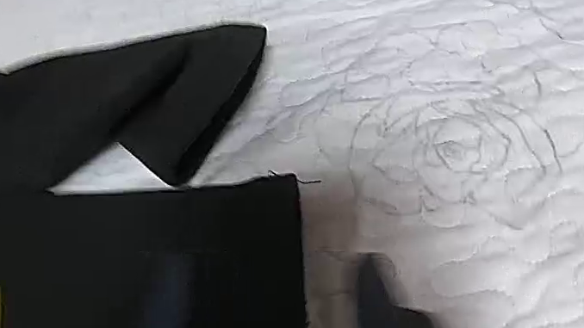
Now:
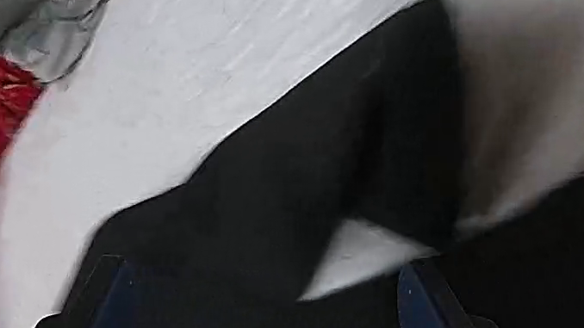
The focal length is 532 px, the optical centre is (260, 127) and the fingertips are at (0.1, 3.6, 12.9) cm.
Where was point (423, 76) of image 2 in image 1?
[222, 60]
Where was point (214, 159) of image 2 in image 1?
[41, 67]
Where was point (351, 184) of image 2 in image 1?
[126, 118]
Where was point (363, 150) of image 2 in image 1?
[155, 98]
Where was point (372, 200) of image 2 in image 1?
[135, 134]
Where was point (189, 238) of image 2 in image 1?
out of view
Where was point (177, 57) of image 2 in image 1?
out of view
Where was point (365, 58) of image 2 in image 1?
[191, 39]
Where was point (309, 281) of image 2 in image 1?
[61, 179]
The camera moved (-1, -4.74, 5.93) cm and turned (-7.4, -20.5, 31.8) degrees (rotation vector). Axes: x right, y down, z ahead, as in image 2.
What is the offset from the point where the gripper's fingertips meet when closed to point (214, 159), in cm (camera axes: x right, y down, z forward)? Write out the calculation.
Match in image 1: (41, 67)
Lens distortion: significant, but it mostly cancels in the depth
With the camera's turn undone = (41, 67) rotated by (7.4, 20.5, -31.8) degrees = (216, 74)
Parallax in y = 74 - 159 = -85 px
Pixels from centre = 74 - 127 = -53 px
Depth = (focal length × move down - pixels from centre × move ahead) / parallax = (532 × (-4.74) - (-53) × 5.93) / (-85) = (-2521.68 - (-314.29)) / (-85) = -2207.39 / (-85) = 26.0 cm
Right of the camera = (x - centre x) × depth / focal length = (214 - 260) × 26.0 / 532 = -2.2 cm
Down from the camera = (y - centre y) × depth / focal length = (159 - 127) × 26.0 / 532 = 1.6 cm
From the fingertips = (right, down, depth) - fingertips = (-2.2, 1.6, 26.0) - (0.1, 3.6, 12.9) = (-2.3, -2.0, 13.1) cm
Would closing now pinch that exact spot? no
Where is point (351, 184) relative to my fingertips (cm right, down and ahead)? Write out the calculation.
Match in image 1: (126, 118)
Lens distortion: small
With the camera's turn undone = (126, 118) rotated by (7.4, 20.5, -31.8) degrees = (306, 72)
Parallax in y = 72 - 184 = -112 px
Pixels from centre = 72 - 127 = -55 px
Depth = (focal length × move down - pixels from centre × move ahead) / parallax = (532 × (-4.74) - (-55) × 5.93) / (-112) = (-2521.68 - (-326.15)) / (-112) = -2195.53 / (-112) = 19.6 cm
Right of the camera = (x - centre x) × depth / focal length = (351 - 260) × 19.6 / 532 = 3.4 cm
Down from the camera = (y - centre y) × depth / focal length = (184 - 127) × 19.6 / 532 = 2.1 cm
From the fingertips = (right, down, depth) - fingertips = (3.4, 2.1, 19.6) - (0.1, 3.6, 12.9) = (3.3, -1.5, 6.7) cm
Would closing now pinch that exact spot? no
